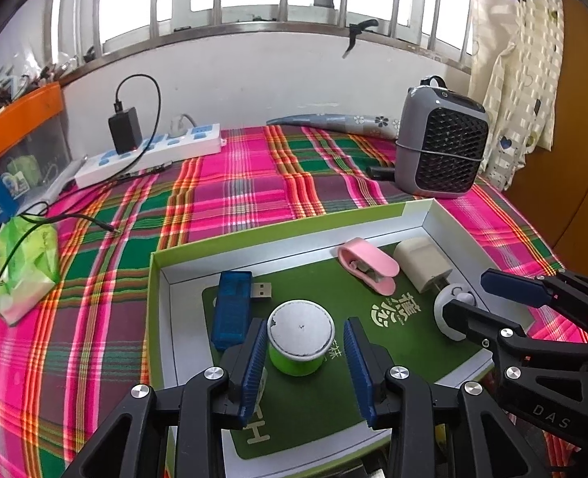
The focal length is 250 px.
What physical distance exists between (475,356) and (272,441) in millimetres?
147

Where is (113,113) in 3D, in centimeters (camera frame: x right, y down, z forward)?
(-41.0, -29.6, 41.3)

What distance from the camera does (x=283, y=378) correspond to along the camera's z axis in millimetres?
128

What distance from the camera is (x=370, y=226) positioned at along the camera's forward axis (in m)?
0.204

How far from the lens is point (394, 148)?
0.383m

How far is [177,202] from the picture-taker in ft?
0.807

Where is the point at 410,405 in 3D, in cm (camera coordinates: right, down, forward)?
(3.4, 4.8, 5.6)

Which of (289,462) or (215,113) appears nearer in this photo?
(289,462)

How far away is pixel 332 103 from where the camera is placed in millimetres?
549

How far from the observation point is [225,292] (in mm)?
152

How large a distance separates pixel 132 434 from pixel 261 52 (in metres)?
0.602

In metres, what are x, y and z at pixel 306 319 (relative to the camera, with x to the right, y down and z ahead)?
(0.006, 0.040, 0.120)

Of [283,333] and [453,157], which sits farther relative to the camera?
[453,157]

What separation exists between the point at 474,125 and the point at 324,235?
211mm

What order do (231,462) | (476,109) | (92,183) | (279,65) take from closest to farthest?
(231,462) < (476,109) < (92,183) < (279,65)

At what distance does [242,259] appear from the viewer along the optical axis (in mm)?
180

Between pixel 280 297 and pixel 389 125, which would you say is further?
pixel 389 125

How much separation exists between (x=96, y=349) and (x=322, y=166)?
0.313m

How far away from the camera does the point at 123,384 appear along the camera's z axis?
0.115 metres

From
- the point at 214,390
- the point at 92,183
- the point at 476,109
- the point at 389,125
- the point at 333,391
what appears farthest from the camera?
the point at 389,125

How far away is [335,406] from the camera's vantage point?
11.5 centimetres

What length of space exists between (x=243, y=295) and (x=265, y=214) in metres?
0.102
